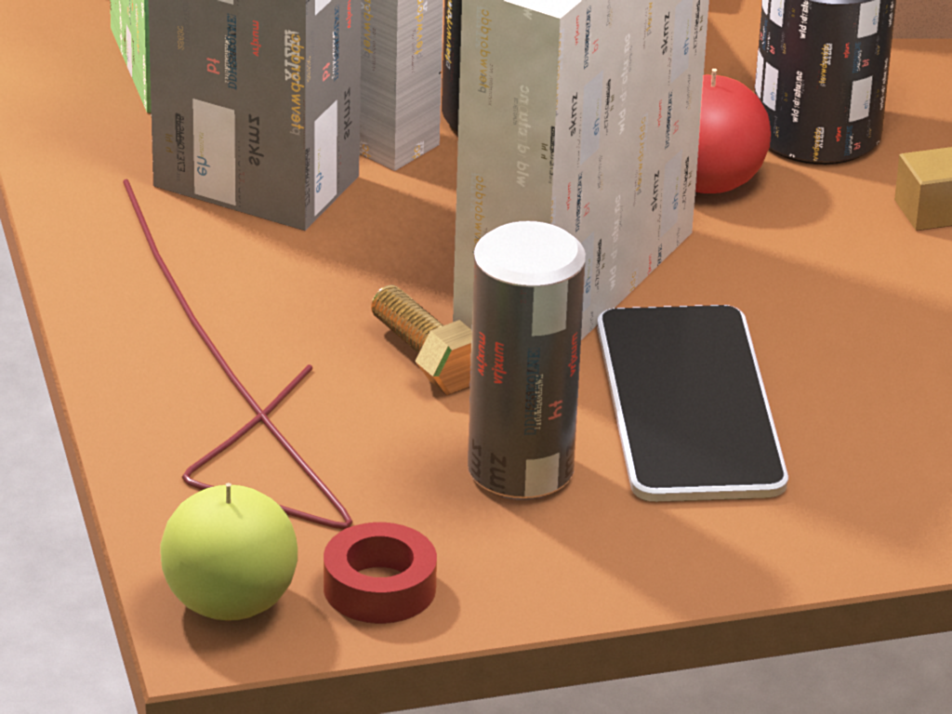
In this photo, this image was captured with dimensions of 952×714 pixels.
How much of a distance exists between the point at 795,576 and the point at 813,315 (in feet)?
0.738

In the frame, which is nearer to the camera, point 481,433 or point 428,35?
point 481,433

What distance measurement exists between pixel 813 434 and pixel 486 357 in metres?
0.195

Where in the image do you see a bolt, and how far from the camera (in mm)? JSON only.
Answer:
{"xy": [428, 338], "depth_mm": 1903}

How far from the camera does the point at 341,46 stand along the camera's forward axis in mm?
2008

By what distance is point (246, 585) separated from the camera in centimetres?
172.4

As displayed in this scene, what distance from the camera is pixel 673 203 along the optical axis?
200.4 centimetres

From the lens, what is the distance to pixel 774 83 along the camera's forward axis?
6.839 ft

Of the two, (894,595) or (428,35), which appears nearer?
(894,595)

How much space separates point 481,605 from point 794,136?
43.9 cm

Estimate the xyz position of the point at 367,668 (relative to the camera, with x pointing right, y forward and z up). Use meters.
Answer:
(-0.050, 1.732, -0.144)

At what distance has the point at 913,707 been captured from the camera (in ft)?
10.270

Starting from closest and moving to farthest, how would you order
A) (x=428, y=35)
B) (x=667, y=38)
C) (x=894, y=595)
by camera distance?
(x=894, y=595), (x=667, y=38), (x=428, y=35)

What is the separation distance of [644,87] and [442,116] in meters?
0.239

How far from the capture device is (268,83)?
1990 millimetres

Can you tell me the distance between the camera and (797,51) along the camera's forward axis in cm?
206.3

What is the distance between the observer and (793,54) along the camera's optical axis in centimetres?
206.5

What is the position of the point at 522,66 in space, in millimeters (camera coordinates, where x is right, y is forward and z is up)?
(23, 1831, 142)
